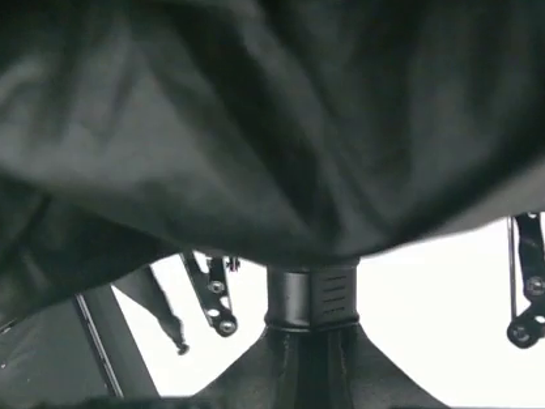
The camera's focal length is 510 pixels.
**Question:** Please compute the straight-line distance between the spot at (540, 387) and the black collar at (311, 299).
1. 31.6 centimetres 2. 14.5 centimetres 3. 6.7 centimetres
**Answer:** 1.

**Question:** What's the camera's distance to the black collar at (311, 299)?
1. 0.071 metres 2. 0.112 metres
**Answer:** 2.

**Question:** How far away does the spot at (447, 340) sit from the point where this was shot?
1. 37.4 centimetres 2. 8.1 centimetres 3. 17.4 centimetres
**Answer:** 1.

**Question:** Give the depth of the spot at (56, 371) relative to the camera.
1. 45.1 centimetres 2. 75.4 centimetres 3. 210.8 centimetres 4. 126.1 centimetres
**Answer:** 1.

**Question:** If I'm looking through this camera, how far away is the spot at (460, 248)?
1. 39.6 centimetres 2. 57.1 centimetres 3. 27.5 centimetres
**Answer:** 1.

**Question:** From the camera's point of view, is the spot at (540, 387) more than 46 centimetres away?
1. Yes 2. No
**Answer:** 2.

